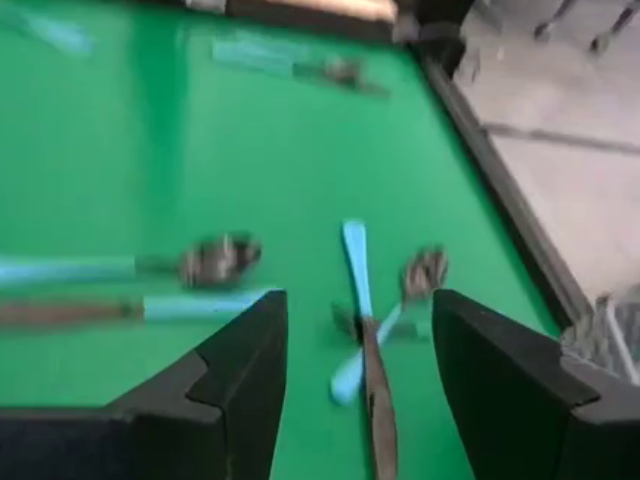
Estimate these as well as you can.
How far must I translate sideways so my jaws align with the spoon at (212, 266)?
Left: 8.6 centimetres
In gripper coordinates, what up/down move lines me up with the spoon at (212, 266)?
Down: 9.7 centimetres
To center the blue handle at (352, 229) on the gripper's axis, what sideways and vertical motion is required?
Right: 2.3 centimetres and down: 10.1 centimetres
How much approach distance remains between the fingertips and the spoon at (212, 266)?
22.3 centimetres
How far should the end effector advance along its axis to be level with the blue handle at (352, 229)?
30.9 centimetres
